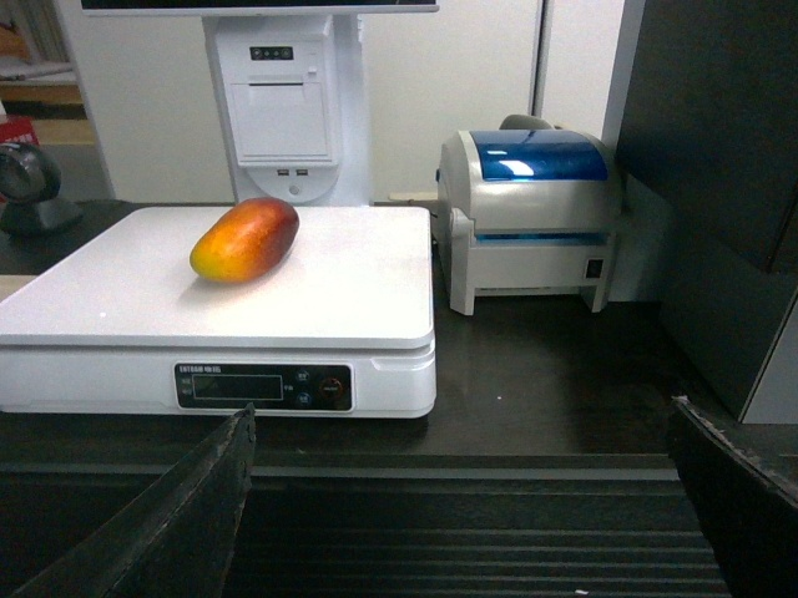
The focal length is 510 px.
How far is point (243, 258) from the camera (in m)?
0.41
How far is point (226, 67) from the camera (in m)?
0.56
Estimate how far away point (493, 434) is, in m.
0.40
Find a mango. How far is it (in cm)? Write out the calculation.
Location: (246, 241)
Opposite edges: (221, 216), (273, 268)
Apparent size = √((273 − 221)² + (268 − 216)²) = 74 px
Physical size ≈ 6.0 cm
Depth = focal length × physical size / apparent size = 510 × 6.0 / 74 = 41.4 cm
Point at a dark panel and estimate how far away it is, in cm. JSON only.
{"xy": [723, 187], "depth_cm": 32.0}
